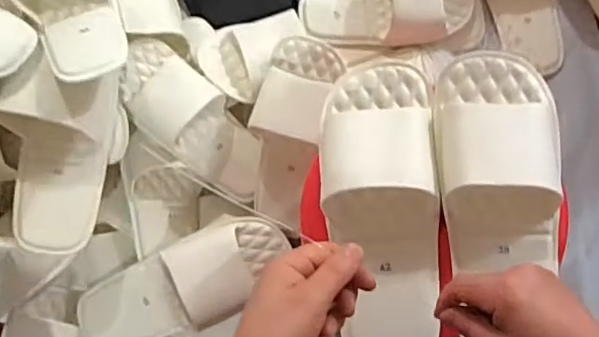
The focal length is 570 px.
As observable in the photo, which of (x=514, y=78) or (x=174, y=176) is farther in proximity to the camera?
(x=174, y=176)

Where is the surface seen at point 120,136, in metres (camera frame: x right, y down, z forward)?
(-0.202, -0.034, 0.710)

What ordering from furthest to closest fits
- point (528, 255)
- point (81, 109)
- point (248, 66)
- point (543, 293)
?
point (248, 66) > point (81, 109) > point (528, 255) > point (543, 293)

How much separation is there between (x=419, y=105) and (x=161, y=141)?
0.33 meters

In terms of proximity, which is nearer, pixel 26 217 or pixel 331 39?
pixel 26 217

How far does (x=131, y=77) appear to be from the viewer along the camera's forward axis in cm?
72.8

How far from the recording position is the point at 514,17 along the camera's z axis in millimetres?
773

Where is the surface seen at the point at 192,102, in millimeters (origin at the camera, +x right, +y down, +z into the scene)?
(-122, -76, 721)

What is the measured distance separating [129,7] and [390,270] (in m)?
0.47

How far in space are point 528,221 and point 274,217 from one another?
1.135ft

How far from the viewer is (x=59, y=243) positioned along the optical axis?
0.69 m

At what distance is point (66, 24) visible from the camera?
2.251ft

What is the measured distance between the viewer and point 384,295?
500 mm

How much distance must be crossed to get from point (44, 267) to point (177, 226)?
0.565ft

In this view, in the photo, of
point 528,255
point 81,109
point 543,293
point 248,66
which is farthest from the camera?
point 248,66

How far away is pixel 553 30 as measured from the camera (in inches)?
30.23

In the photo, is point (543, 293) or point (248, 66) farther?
point (248, 66)

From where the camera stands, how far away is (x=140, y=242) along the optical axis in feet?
2.44

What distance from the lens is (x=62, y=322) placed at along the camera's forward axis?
78.4 cm

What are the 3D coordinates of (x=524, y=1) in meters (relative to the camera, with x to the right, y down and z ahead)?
(0.312, -0.230, 0.776)

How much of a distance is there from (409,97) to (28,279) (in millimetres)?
535

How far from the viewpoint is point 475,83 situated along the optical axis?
1.698 feet

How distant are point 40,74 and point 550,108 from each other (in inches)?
20.70
